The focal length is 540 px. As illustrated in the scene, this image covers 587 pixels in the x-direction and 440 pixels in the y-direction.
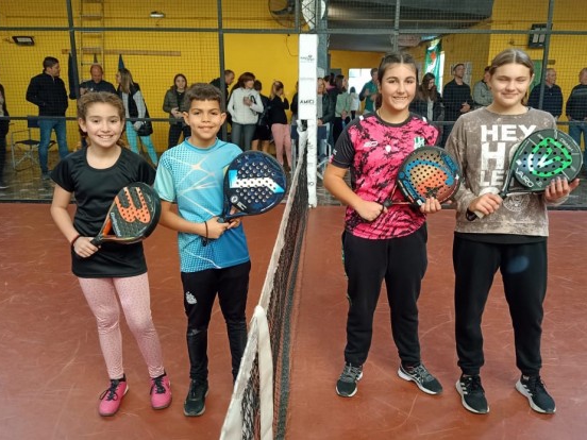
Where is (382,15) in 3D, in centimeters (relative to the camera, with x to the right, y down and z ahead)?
(207, -478, 1263)

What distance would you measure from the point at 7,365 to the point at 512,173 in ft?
9.84

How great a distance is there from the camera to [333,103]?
989 cm

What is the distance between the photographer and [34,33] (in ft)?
37.8

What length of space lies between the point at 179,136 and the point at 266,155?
747 cm

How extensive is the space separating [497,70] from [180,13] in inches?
406

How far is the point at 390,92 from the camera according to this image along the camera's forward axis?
7.94 feet

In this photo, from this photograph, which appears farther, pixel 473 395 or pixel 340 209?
pixel 340 209

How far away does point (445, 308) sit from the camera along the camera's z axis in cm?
397

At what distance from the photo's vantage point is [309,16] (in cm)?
674

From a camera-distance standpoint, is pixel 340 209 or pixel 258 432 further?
pixel 340 209

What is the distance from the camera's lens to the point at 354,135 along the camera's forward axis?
2.52 metres

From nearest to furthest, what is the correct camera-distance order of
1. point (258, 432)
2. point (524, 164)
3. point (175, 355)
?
point (258, 432)
point (524, 164)
point (175, 355)

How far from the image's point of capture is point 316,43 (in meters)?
6.56

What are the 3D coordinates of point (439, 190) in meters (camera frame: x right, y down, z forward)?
(0.65, -0.13, 2.41)

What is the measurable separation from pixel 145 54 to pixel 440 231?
7.92m

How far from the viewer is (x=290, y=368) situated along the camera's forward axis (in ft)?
10.5

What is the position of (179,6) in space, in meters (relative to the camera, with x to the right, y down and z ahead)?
(-2.38, -4.44, 11.40)

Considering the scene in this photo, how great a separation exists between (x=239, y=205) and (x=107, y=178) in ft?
2.03

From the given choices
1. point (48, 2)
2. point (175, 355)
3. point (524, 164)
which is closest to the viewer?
point (524, 164)

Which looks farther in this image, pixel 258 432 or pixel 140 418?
pixel 140 418

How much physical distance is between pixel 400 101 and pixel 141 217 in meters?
1.24

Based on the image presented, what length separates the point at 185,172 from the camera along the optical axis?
243cm
